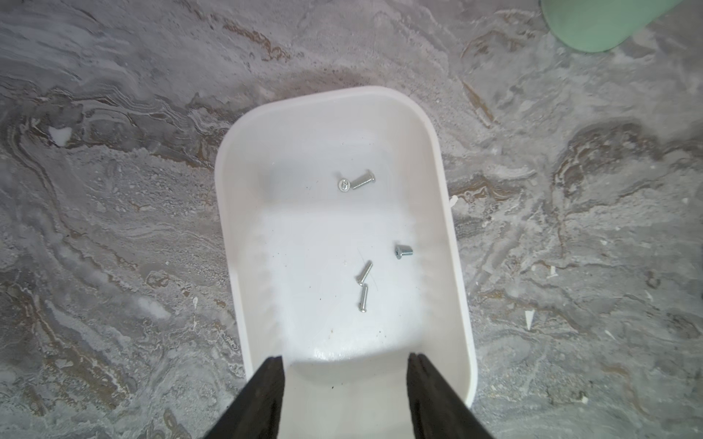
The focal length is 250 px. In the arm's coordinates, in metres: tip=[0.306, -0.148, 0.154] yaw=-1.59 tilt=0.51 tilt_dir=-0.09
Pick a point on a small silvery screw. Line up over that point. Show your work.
Small silvery screw: at (364, 287)
Spot straight below the gripper: (340, 287)
Error right in the image ≈ 0.023 m
Error up in the image ≈ 0.000 m
Image right, in the arm's axes = (cos(yaw), sin(yaw)) = (cos(-1.59), sin(-1.59)) = (-0.019, -1.000)
Image up, in the arm's axes = (-sin(yaw), cos(yaw)) = (1.000, -0.019)
Move = error right × image right + error up × image up = 0.023 × (-0.019, -1.000) + 0.000 × (1.000, -0.019) = (0.000, -0.023) m
Goal = tip + move = (0.306, -0.148) + (0.000, -0.023) = (0.306, -0.171) m
Distance to move = √(0.000² + (-0.023)²) = 0.023 m
Lined up to begin with (within 0.02 m)? 0.023 ≥ 0.02, so no
